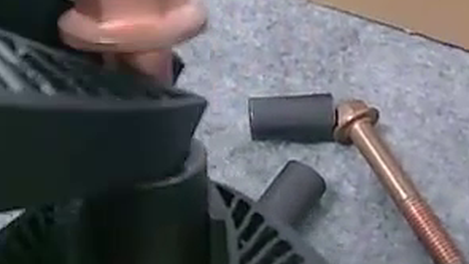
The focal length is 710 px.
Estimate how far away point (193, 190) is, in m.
0.113
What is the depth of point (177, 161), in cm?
11.0
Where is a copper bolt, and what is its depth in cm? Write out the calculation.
Pixel: (355, 118)
Edges: (339, 103), (463, 261)
Span in pixels = √((463 − 339)² + (261 − 103)²) = 201 px
True span ≈ 7.4 cm
Depth = focal length × true span / span in pixels = 710 × 7.4 / 201 = 26.1 cm
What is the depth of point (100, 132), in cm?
9.2
